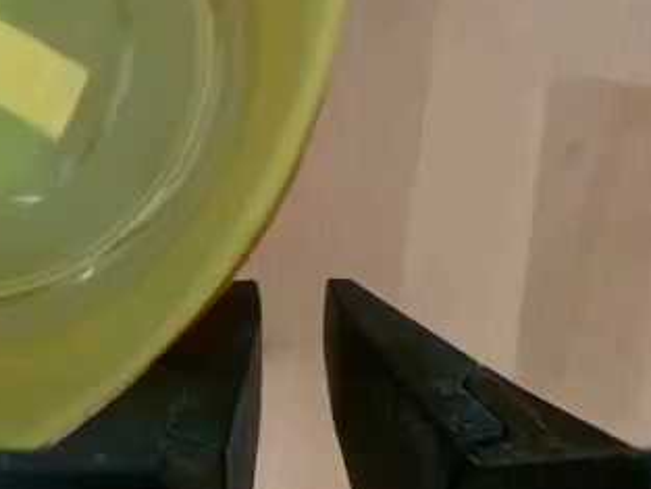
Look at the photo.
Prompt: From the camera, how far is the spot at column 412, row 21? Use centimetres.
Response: 27.8 centimetres

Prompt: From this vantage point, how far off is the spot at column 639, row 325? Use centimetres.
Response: 27.7 centimetres

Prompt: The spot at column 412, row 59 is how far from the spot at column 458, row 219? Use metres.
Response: 0.068 metres

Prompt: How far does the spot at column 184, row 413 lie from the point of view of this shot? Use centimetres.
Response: 6.5 centimetres

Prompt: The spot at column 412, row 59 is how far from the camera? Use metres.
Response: 0.277 metres

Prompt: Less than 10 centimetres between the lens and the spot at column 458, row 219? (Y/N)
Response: N

